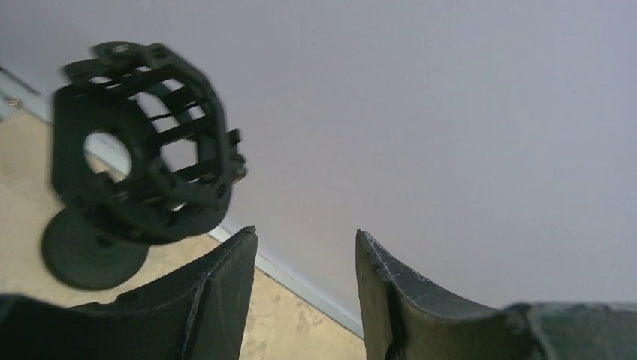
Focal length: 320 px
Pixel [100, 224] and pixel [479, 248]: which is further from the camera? Pixel [479, 248].
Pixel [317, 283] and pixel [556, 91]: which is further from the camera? Pixel [317, 283].
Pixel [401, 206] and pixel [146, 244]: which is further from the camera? Pixel [401, 206].
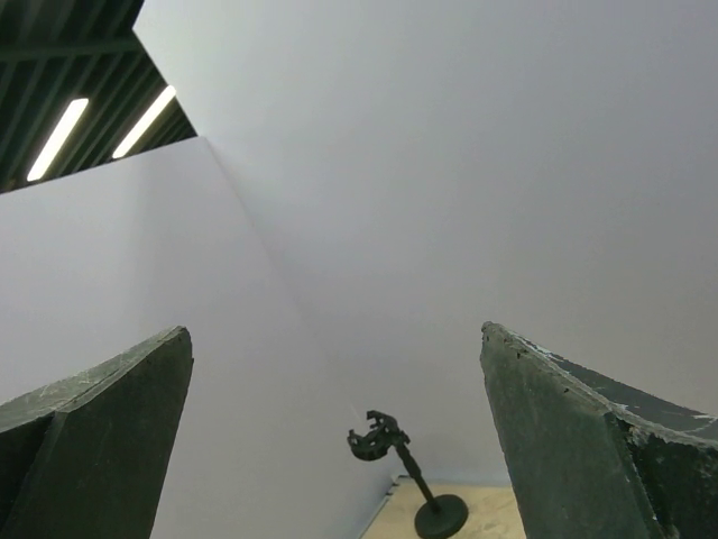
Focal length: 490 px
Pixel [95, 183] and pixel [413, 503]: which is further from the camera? Pixel [413, 503].
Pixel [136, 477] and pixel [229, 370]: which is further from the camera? Pixel [229, 370].
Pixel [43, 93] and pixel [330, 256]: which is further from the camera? Pixel [43, 93].
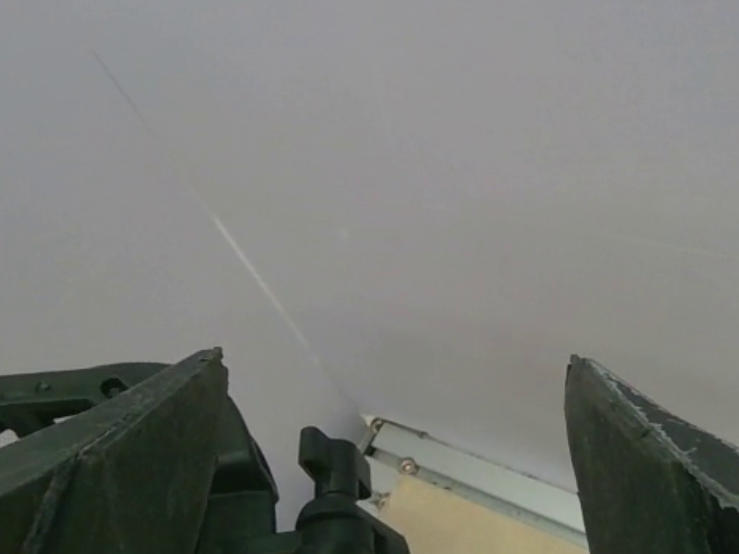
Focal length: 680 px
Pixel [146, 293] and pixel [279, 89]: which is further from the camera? Pixel [146, 293].
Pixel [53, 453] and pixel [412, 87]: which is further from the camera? Pixel [412, 87].
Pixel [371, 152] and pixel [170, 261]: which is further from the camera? Pixel [170, 261].
